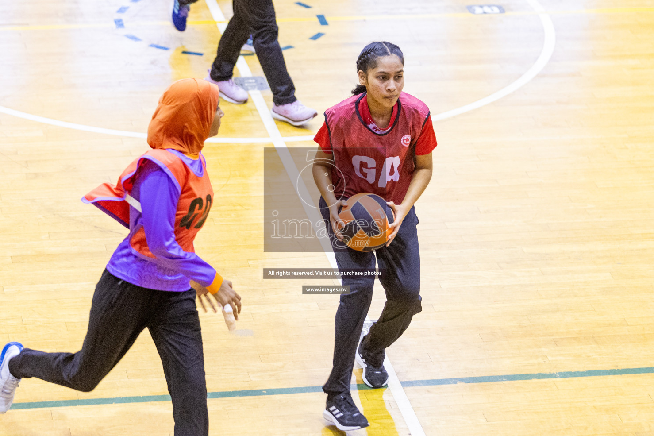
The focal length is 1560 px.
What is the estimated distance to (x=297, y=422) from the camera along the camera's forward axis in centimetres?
782

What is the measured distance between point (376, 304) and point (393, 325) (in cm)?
163

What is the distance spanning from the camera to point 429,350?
8.80 metres

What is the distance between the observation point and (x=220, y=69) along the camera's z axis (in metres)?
13.5

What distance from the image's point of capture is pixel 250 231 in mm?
10554

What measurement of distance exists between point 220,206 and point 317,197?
0.86 m

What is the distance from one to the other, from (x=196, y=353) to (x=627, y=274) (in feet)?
14.1

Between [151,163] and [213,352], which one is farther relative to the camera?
[213,352]

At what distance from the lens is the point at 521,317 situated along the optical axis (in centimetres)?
933

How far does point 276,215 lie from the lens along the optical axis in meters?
10.9

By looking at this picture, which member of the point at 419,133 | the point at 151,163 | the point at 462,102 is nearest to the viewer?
the point at 151,163

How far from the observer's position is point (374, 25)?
16254mm

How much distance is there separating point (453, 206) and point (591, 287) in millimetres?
1671

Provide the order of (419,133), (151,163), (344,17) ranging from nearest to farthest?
(151,163) < (419,133) < (344,17)

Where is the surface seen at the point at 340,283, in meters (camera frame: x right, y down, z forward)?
(0.08, 0.41, 9.82)

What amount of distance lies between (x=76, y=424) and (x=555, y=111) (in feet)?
23.2

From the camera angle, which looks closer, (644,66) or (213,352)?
(213,352)

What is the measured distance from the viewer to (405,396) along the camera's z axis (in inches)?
322

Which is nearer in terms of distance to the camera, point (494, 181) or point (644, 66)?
point (494, 181)

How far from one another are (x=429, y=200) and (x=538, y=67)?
160 inches

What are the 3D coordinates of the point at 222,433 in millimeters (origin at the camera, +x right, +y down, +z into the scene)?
(-512, 1052, 7626)

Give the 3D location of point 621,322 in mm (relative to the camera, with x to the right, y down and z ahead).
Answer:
(1755, 625, 9298)

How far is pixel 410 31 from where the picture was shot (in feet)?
52.9
